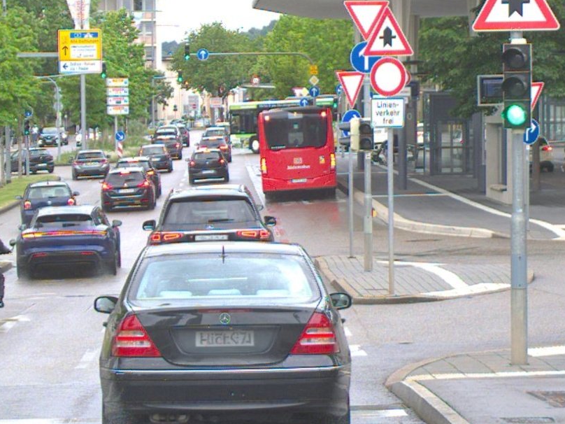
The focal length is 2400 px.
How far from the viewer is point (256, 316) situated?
15111 mm

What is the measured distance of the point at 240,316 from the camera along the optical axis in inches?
594

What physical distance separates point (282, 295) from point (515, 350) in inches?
392

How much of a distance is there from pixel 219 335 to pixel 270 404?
0.54 metres

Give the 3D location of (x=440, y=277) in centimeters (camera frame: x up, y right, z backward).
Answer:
(-108, 264, -4007)

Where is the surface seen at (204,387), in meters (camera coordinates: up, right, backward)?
(-1.10, -0.49, -15.00)

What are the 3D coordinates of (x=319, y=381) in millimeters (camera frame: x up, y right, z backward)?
(-1062, 237, -15083)

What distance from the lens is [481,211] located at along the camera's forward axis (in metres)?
64.8

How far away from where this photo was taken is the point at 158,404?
15078mm

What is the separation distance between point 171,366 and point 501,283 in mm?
24456

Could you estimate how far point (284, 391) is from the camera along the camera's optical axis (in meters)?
15.0

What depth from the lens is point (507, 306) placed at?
33102 mm

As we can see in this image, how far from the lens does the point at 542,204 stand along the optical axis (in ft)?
223

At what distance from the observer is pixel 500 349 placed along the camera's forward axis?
25282mm

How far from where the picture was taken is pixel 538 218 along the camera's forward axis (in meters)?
60.2
